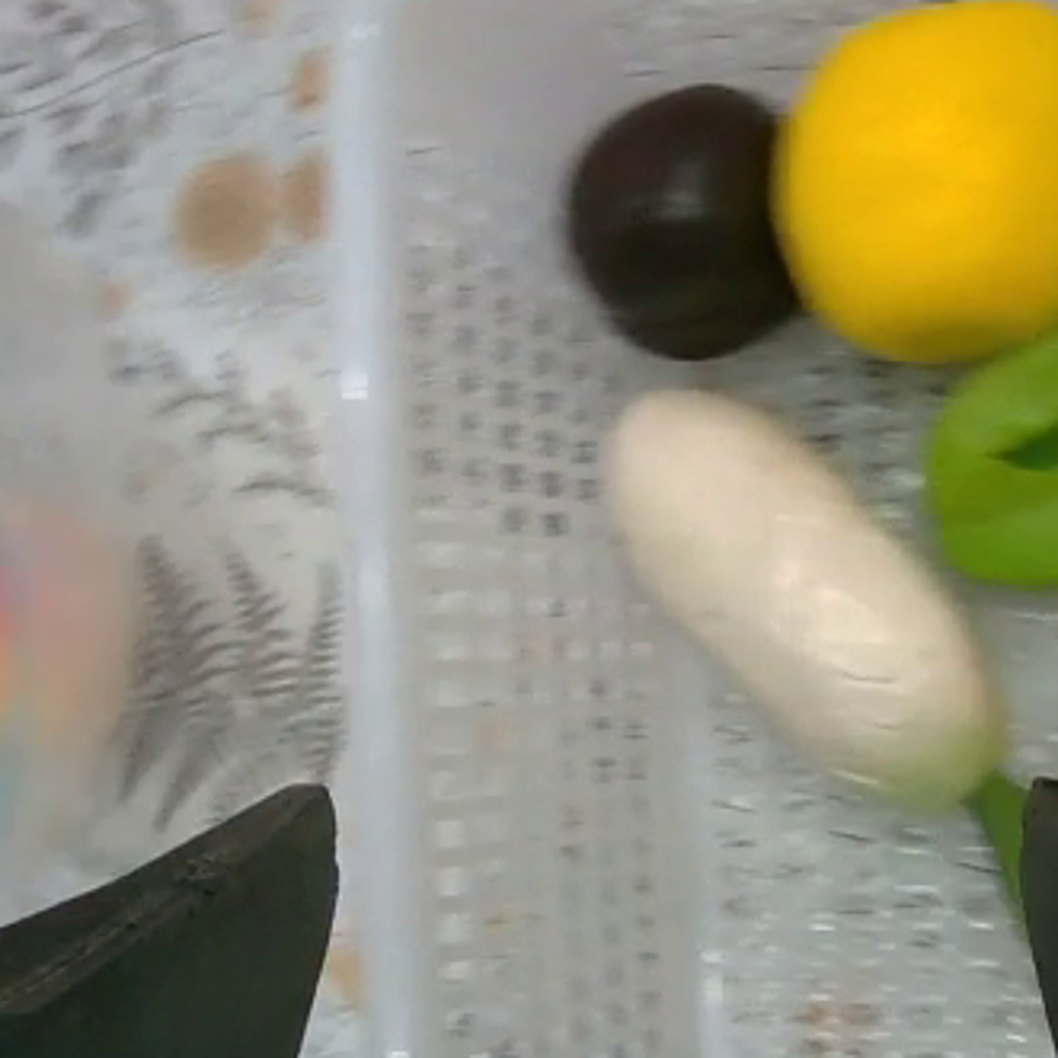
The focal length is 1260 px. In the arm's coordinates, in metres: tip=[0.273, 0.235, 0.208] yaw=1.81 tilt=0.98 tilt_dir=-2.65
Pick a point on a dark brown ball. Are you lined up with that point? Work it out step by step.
Dark brown ball: at (679, 212)
Where the gripper would land if lowered vertically: (904, 778)
Gap right in the image: about -0.048 m
Gap up in the image: about 0.130 m
Image right, in the arm's axes = (cos(yaw), sin(yaw)) = (cos(1.81), sin(1.81)) = (-0.237, 0.972)
Image up, in the arm's axes = (-sin(yaw), cos(yaw)) = (-0.972, -0.237)
Move = gap right * image right + gap up * image up = -0.048 * (-0.237, 0.972) + 0.130 * (-0.972, -0.237) = (-0.115, -0.077) m
New position = tip + move = (0.273, 0.235) + (-0.115, -0.077) = (0.158, 0.158) m
Length of the move = sqrt((-0.115)^2 + (-0.077)^2) = 0.138 m
Lined up (within 0.02 m)? 0.138 >= 0.02, so no
